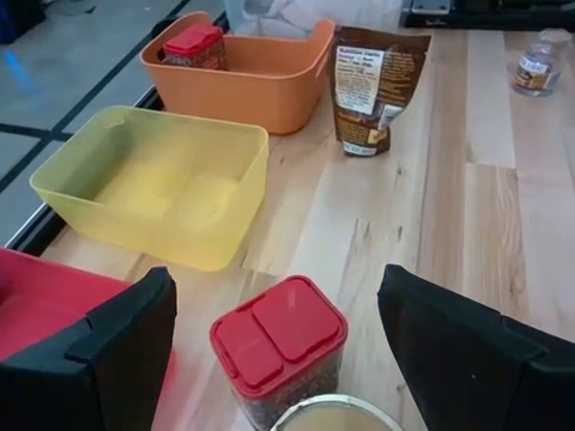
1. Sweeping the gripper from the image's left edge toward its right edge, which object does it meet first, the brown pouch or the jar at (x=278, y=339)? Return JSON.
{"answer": "the jar"}
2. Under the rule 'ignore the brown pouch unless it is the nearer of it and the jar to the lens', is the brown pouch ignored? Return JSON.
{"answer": "yes"}
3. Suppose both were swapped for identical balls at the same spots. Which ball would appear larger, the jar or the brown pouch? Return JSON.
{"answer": "the jar"}
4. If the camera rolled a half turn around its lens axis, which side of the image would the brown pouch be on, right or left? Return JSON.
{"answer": "left"}
